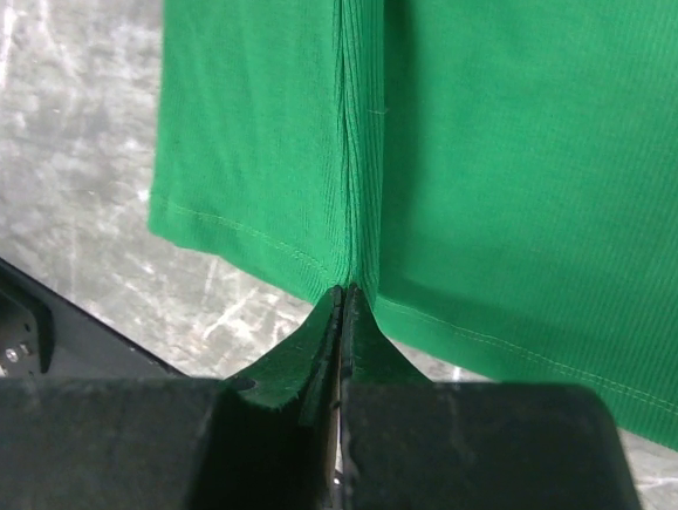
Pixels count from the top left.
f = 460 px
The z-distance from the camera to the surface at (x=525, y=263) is fourteen centimetres.
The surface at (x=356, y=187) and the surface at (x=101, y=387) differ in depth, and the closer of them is the surface at (x=101, y=387).
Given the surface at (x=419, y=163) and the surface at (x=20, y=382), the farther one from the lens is the surface at (x=419, y=163).
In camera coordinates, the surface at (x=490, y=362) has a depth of sixteen centimetres.
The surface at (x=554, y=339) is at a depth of fourteen centimetres.
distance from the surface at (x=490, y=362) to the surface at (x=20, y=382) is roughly fifteen centimetres
